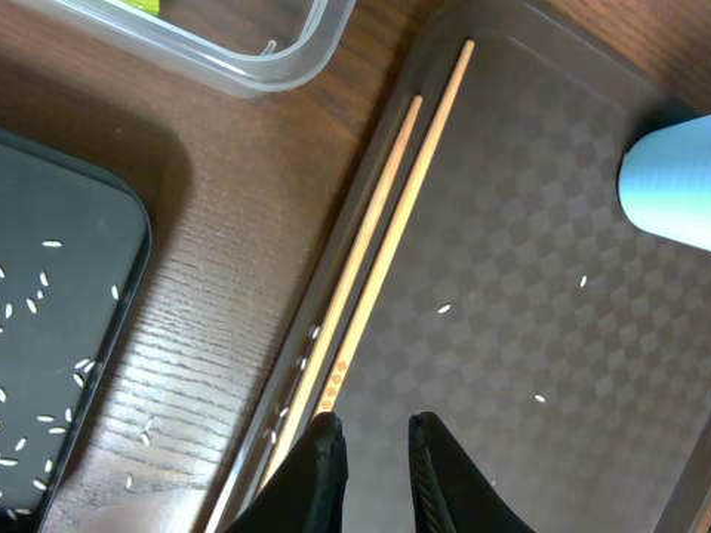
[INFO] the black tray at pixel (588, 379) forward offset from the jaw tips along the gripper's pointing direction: 16 cm.
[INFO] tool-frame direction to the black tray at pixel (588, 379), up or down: Down.
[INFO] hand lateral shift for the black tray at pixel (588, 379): Right 13 cm.
